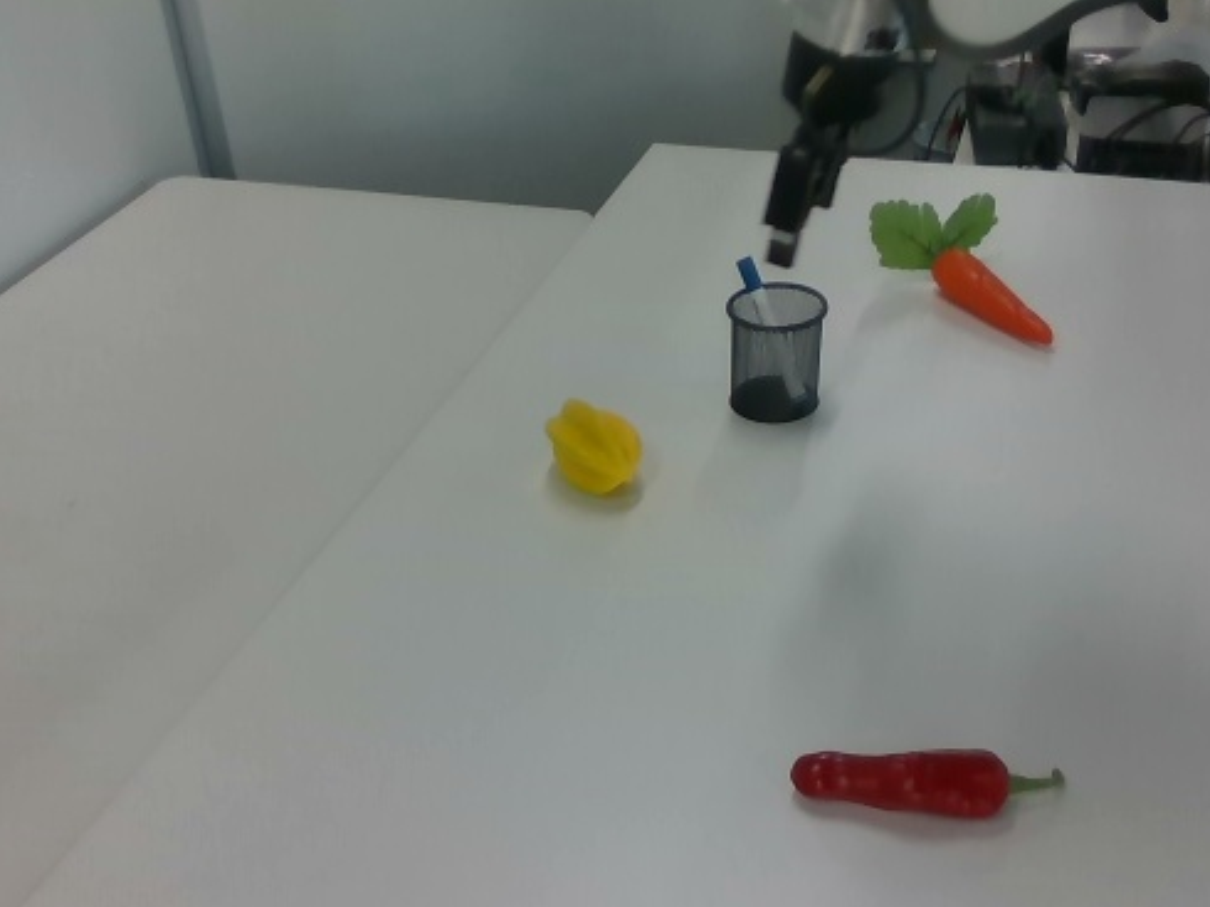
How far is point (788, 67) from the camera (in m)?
1.04
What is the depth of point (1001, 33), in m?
0.87
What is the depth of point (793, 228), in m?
1.06
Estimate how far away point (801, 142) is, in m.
1.06
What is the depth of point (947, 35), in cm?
88.7
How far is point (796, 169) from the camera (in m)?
1.04
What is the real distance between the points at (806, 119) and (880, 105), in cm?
5.2
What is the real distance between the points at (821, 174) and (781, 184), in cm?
5.2
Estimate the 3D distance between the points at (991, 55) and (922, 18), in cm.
4.7
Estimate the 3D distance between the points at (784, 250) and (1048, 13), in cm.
28.4
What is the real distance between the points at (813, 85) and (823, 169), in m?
0.07
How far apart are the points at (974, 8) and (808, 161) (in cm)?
19.1
